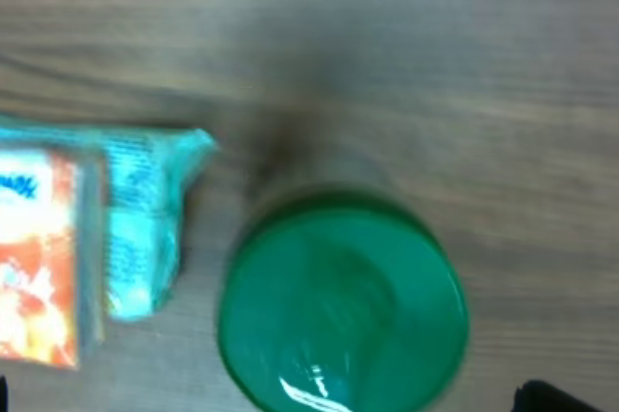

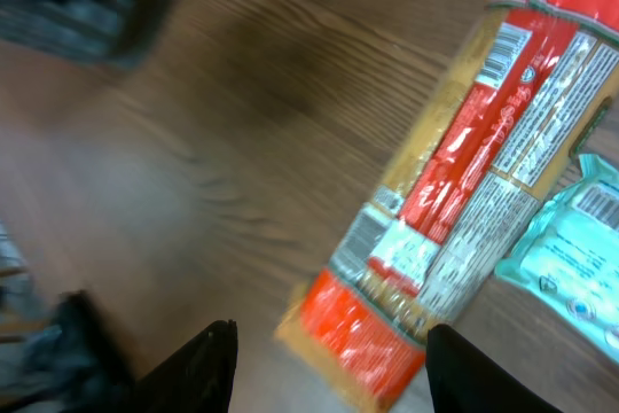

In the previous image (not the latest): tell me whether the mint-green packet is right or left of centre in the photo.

Left

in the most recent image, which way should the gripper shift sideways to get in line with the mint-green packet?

Right

